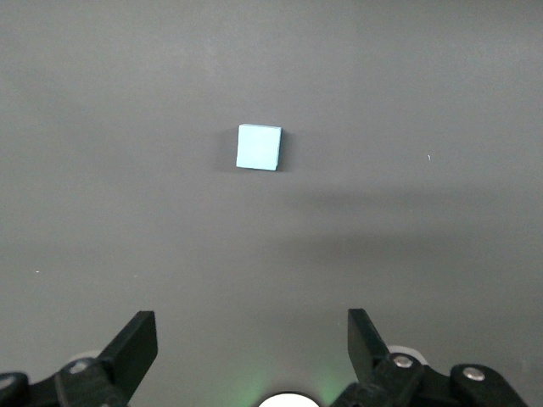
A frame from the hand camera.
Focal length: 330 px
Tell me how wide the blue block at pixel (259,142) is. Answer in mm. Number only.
57
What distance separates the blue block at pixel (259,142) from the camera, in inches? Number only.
18.2
